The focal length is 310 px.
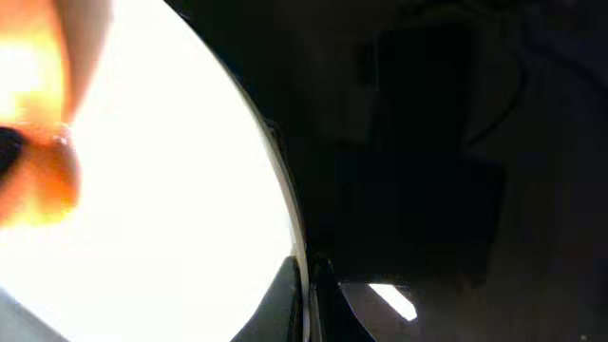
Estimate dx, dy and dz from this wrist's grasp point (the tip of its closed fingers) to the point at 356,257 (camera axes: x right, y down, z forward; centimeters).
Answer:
(1.8, -0.7, 0.3)

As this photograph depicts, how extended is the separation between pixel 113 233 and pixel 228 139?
70 millimetres

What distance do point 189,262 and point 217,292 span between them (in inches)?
0.59

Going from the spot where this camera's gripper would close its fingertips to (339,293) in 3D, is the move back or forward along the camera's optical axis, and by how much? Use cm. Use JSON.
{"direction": "back", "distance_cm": 2.5}

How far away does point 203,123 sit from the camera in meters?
0.096

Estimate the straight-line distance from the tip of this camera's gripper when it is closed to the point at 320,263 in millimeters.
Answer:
15

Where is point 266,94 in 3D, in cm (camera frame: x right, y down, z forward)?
(-1.0, -2.2, 8.8)

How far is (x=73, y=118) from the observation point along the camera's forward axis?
0.370 ft

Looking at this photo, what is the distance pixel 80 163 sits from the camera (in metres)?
0.119

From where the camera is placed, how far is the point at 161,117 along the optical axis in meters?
0.101

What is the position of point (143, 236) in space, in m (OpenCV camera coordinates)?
(-0.061, 0.026, 0.119)

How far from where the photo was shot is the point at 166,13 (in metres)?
0.088

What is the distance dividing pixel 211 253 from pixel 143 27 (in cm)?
7.6

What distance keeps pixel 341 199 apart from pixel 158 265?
0.078 m

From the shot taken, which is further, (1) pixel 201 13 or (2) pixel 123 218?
(2) pixel 123 218

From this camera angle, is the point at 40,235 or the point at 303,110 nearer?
the point at 303,110

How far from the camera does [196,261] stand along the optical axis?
0.372 feet

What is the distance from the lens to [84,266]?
0.134 metres

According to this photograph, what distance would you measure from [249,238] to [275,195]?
0.020 meters

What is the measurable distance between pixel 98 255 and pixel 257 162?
0.293 ft

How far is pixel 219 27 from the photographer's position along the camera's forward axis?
0.087 m

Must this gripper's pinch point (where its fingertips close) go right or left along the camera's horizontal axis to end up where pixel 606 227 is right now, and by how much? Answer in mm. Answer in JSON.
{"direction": "right", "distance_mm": 76}

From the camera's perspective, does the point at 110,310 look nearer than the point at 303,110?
No

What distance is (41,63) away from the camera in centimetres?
10.7

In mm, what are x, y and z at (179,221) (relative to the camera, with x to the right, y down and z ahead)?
(-44, 19, 111)
